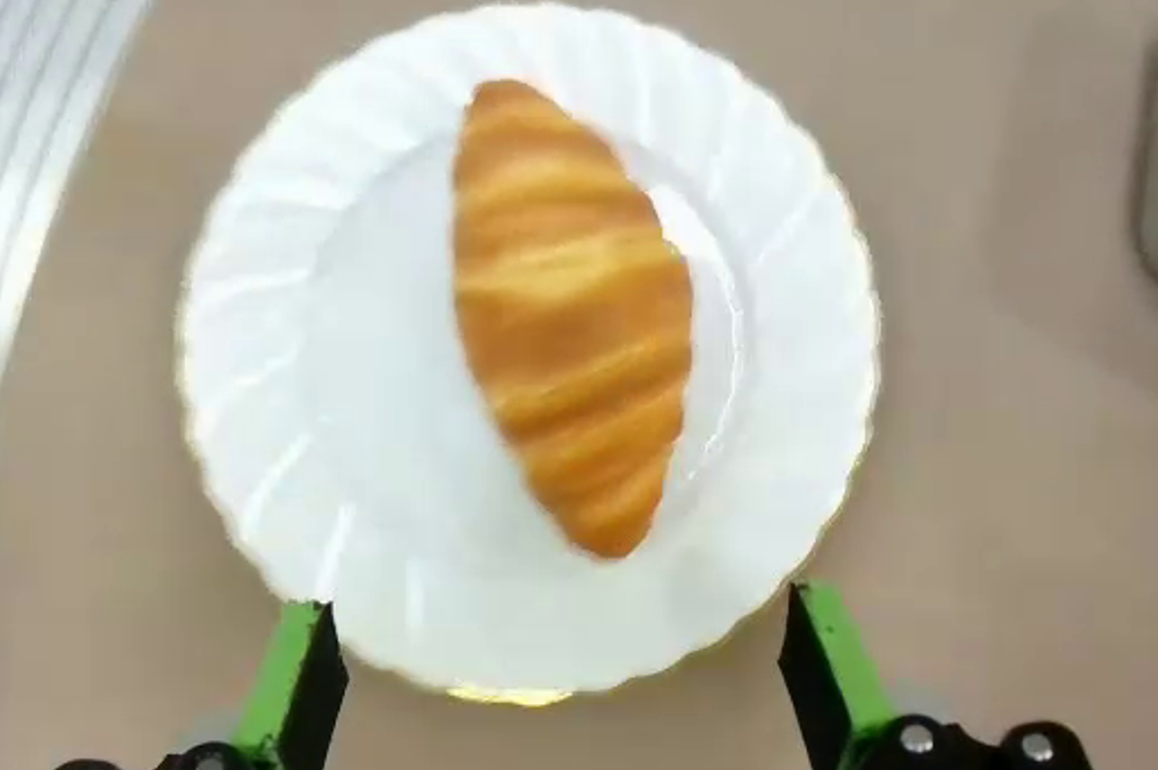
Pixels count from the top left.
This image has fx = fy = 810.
length the croissant please
Roughly is fine. Spell it out. Twelve centimetres
Checking: how far is the croissant from my camera right now? Roughly is fine. Spell it out. Twenty-one centimetres
Find the true width of the croissant. Roughly is fine. Spell it out. Seven centimetres
